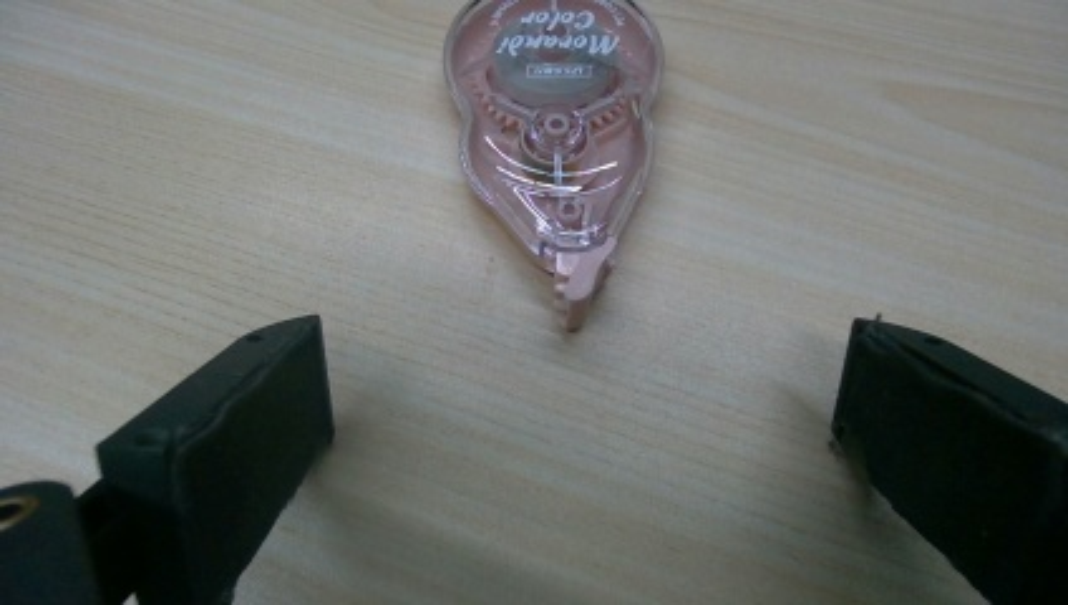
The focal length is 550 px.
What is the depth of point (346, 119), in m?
0.136
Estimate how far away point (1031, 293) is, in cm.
11.3
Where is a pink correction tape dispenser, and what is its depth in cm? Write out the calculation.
Position in the image: (555, 64)
Edge pixels: (464, 165), (648, 165)
Apparent span = 648 - 464 = 184 px
True span ~ 4.0 cm
Distance from the camera = focal length * true span / apparent span = 550 * 4.0 / 184 = 12.0 cm
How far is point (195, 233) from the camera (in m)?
0.120
